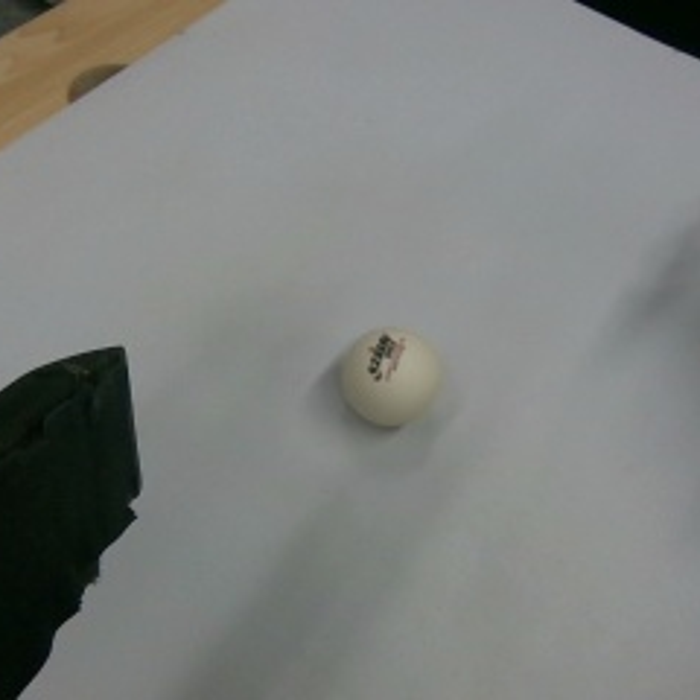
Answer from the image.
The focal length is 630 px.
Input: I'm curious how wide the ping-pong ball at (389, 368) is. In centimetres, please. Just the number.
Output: 3.7
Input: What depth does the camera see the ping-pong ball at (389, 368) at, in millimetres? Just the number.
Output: 239
